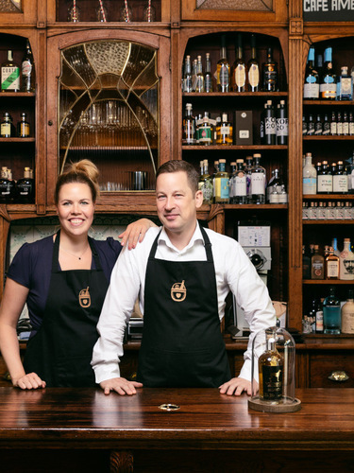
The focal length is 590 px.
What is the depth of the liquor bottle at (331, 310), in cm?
350.2
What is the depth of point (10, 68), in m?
3.598
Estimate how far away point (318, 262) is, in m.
3.572
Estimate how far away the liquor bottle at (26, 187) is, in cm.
353.7
